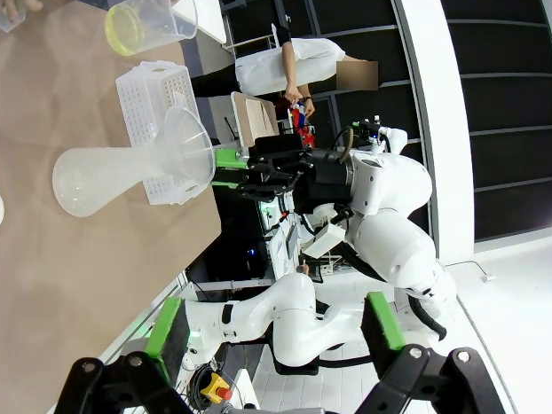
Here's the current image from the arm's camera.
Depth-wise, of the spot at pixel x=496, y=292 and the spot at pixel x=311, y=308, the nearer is the spot at pixel x=311, y=308.
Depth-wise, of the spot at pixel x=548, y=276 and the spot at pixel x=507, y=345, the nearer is the spot at pixel x=507, y=345.
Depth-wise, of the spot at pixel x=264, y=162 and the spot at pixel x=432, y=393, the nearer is the spot at pixel x=432, y=393.
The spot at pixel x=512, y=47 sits 361 cm from the camera.
